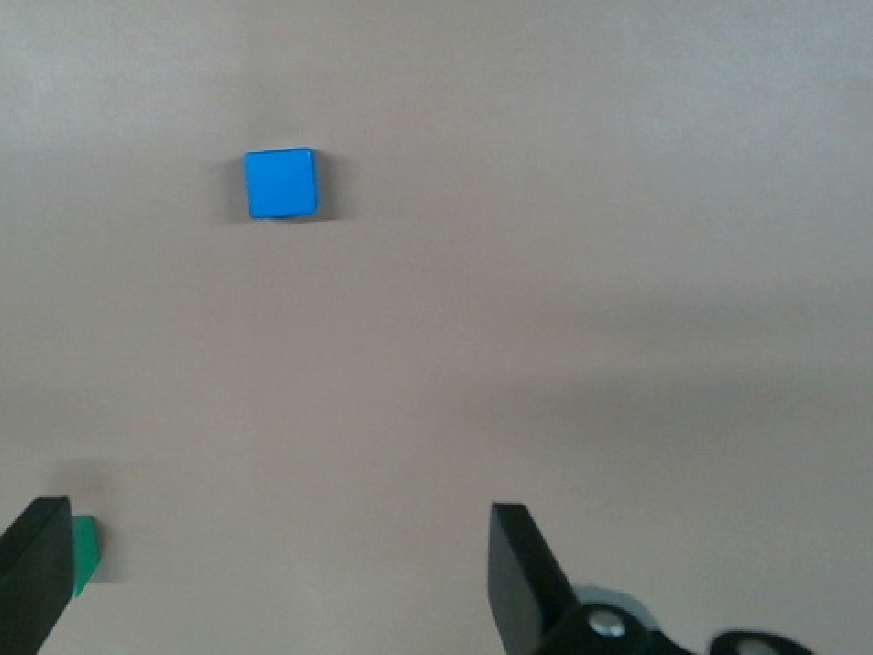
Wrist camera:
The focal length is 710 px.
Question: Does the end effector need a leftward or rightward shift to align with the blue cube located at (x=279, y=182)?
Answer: Left

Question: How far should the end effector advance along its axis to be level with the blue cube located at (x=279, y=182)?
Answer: 37cm

